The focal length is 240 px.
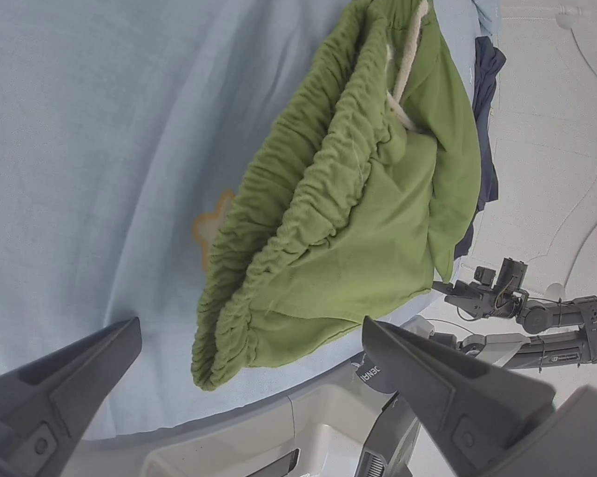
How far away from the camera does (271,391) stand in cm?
18.5

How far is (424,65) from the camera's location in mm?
129

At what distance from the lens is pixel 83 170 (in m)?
0.06

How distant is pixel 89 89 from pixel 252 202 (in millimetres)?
67

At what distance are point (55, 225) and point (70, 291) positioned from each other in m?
0.03

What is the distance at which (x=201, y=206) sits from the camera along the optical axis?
9.3cm

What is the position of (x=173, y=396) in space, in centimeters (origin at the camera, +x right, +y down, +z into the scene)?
(-6.5, 9.1, 11.3)

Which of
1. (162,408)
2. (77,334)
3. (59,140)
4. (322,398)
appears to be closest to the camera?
(59,140)

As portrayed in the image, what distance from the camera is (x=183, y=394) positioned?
117mm

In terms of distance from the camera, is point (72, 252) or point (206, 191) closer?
point (72, 252)

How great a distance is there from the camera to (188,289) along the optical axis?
0.10 meters

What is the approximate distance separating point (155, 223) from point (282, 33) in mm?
106

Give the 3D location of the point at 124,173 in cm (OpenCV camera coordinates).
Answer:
(-5.8, -2.1, 6.7)

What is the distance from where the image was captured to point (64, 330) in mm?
64

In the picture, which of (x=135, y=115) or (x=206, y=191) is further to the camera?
(x=206, y=191)

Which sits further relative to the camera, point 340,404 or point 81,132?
point 340,404

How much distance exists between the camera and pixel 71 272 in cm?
6.2

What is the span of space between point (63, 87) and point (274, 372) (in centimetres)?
20.7

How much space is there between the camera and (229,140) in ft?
0.30

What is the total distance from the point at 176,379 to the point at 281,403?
0.13 meters

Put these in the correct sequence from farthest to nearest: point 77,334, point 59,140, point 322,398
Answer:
point 322,398 → point 77,334 → point 59,140

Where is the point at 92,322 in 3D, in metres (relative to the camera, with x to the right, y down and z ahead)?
(-0.078, 0.036, 0.072)
